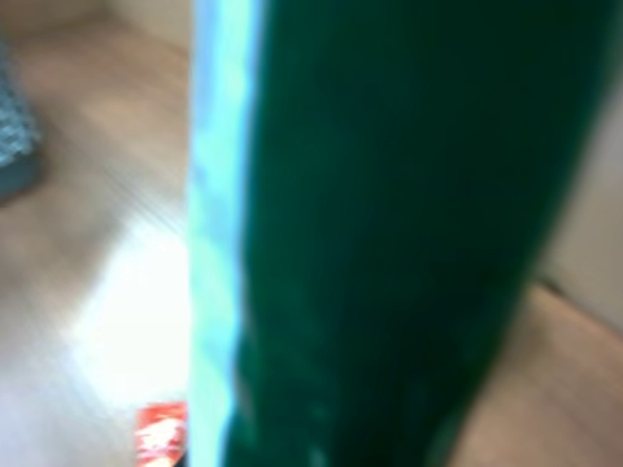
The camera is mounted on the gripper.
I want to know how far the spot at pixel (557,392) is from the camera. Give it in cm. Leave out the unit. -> 36.6
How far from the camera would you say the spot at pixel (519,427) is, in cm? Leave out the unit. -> 34.6
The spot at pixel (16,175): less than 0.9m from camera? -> Yes.
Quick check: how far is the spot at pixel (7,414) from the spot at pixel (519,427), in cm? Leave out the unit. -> 41.5
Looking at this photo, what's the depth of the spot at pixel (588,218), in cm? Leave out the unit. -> 37.0
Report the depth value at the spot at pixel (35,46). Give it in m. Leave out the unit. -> 0.718
